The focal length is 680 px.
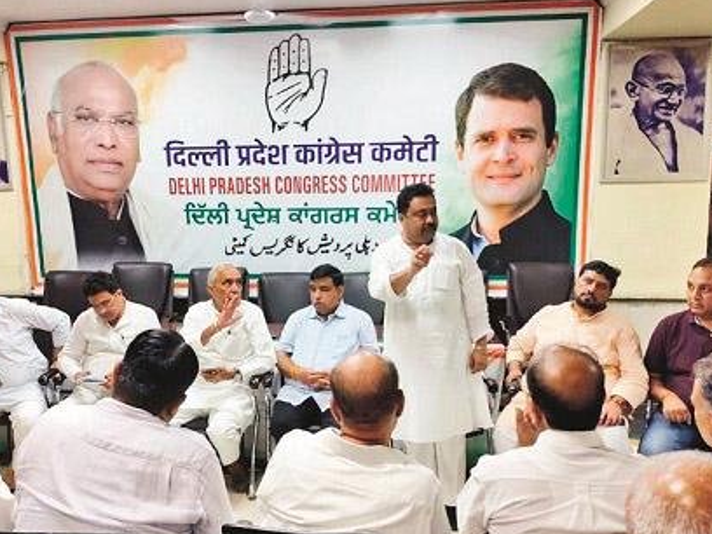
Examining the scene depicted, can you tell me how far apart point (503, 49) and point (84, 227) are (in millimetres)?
3250

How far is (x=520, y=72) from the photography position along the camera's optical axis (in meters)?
4.72

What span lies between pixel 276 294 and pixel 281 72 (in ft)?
5.33

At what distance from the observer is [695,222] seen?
478cm

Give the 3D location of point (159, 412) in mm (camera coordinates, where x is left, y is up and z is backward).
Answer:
(515, -382, -1750)

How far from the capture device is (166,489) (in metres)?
1.61

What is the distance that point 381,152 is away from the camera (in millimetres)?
4888

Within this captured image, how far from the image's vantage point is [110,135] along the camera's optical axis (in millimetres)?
4879

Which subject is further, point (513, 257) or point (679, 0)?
point (513, 257)

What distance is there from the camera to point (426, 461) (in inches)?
123

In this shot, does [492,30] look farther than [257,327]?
Yes

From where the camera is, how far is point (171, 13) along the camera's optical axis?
4.66 meters

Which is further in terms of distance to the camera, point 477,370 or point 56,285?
point 56,285

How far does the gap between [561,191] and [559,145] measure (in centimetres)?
31

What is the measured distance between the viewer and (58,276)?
4295 mm

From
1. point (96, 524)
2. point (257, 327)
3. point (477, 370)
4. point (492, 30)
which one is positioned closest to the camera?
point (96, 524)

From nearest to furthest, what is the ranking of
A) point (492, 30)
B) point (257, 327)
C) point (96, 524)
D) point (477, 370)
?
1. point (96, 524)
2. point (477, 370)
3. point (257, 327)
4. point (492, 30)

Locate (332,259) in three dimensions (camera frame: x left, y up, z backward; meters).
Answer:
(0.18, 0.06, -5.02)

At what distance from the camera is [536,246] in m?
4.90

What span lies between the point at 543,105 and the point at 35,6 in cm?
343

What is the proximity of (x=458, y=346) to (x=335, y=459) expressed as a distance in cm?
151

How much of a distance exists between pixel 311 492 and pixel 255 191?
3.60 metres

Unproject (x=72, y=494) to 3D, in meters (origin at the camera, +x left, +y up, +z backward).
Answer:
(0.69, -0.55, -1.60)
